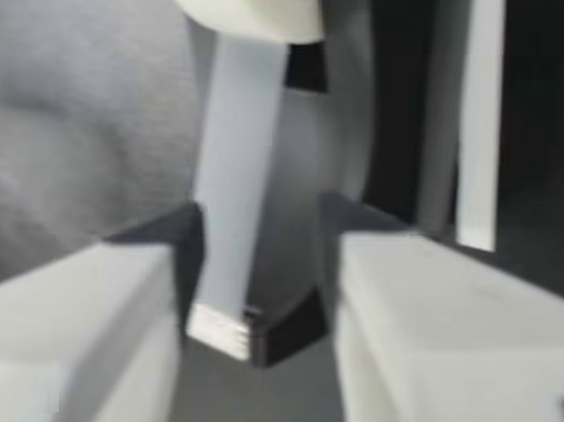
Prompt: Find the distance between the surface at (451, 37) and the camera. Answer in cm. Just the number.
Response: 19.5

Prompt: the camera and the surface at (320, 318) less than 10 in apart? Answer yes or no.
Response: Yes

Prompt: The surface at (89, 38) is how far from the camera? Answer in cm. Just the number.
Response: 29.6

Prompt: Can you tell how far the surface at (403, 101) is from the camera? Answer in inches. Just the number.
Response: 7.5

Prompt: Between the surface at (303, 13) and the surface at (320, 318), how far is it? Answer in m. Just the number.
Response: 0.064

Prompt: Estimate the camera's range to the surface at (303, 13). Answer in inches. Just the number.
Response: 7.1

